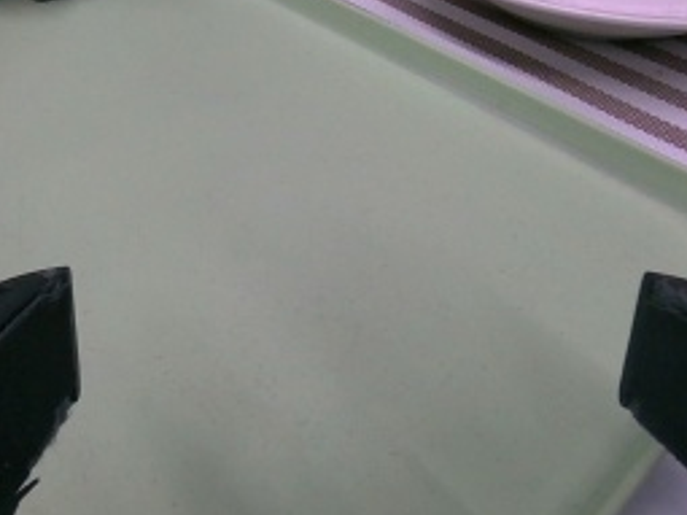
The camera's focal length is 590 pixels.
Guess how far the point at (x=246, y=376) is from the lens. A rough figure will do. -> Looking through the camera, the point at (x=246, y=376) is about 0.15 m away.
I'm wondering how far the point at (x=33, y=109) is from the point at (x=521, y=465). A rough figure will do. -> As the crow flies, the point at (x=521, y=465) to the point at (x=33, y=109) is 0.21 m.
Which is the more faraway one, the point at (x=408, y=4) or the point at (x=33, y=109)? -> Out of the point at (x=408, y=4) and the point at (x=33, y=109), the one further from the camera is the point at (x=408, y=4).
